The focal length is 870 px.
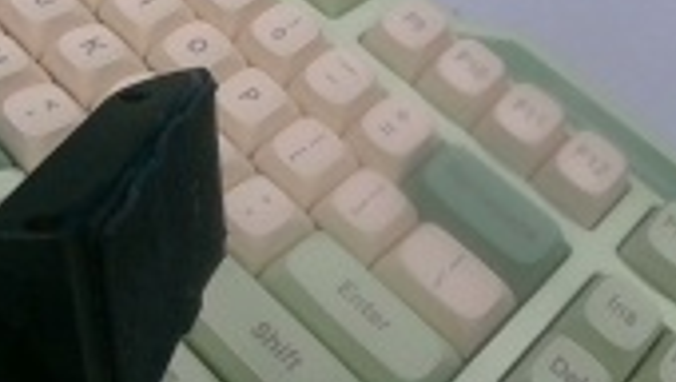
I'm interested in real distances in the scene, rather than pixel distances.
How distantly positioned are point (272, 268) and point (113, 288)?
0.351ft

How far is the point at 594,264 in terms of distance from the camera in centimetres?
19.4

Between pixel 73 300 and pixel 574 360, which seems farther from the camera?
pixel 574 360

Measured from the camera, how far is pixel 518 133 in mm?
202

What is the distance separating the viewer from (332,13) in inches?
8.87

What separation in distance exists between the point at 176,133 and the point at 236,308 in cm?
8.7

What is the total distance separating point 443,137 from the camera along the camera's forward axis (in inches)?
8.15

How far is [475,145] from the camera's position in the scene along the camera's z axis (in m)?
0.207

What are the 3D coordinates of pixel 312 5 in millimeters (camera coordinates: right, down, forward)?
(-6, -49, 227)

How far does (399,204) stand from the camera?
7.49 inches

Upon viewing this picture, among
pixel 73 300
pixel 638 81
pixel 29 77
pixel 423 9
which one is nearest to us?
pixel 73 300

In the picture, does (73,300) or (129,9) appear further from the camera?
(129,9)

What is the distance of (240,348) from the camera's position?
0.167m

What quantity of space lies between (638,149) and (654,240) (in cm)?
3.3

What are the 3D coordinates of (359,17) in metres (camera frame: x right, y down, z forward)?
(0.006, -0.046, 0.227)

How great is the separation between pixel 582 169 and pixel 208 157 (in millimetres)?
121

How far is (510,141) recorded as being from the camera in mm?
203

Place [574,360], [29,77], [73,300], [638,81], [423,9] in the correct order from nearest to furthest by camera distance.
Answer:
[73,300] → [574,360] → [29,77] → [423,9] → [638,81]

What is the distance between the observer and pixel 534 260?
18.4 cm

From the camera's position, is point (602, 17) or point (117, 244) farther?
point (602, 17)

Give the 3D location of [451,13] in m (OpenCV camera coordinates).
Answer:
(0.038, -0.059, 0.282)

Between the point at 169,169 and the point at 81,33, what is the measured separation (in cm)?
13.1
